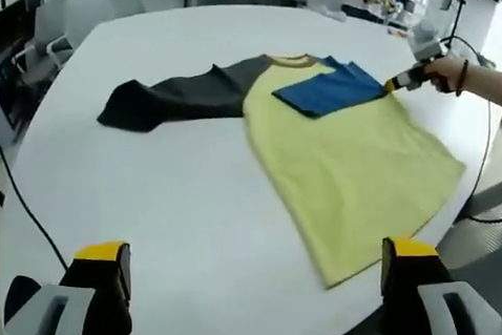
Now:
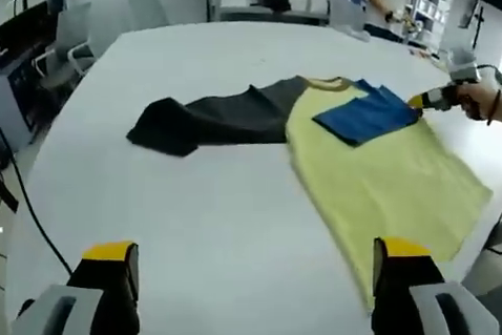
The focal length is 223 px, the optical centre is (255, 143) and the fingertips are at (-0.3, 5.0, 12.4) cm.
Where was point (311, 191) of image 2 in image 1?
[265, 163]
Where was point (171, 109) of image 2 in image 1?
[136, 91]
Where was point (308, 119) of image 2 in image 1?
[267, 94]
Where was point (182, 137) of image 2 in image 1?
[146, 116]
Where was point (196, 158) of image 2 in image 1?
[160, 134]
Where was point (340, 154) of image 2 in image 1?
[298, 127]
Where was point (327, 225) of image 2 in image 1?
[281, 194]
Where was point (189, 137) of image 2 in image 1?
[153, 115]
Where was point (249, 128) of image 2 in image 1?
[209, 105]
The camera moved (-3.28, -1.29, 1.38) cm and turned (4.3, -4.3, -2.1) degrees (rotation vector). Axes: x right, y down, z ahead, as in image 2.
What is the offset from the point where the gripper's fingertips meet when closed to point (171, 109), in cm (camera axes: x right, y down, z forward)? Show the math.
In image 1: (136, 91)
Lens distortion: too large to triangulate
Estimated depth ≈ 27.9 cm
Right of the camera ≈ -11.1 cm
Down from the camera ≈ -4.5 cm
From the fingertips = (right, down, depth) - fingertips = (-11.1, -4.5, 27.9) - (-0.3, 5.0, 12.4) = (-10.8, -9.5, 15.5) cm
Is that point where the fingertips would close? no
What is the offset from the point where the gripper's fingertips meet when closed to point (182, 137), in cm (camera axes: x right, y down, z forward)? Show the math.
In image 1: (146, 116)
Lens distortion: too large to triangulate
Estimated depth ≈ 28.3 cm
Right of the camera ≈ -9.6 cm
Down from the camera ≈ -0.8 cm
From the fingertips = (right, down, depth) - fingertips = (-9.6, -0.8, 28.3) - (-0.3, 5.0, 12.4) = (-9.3, -5.8, 15.9) cm
Is that point where the fingertips would close? no
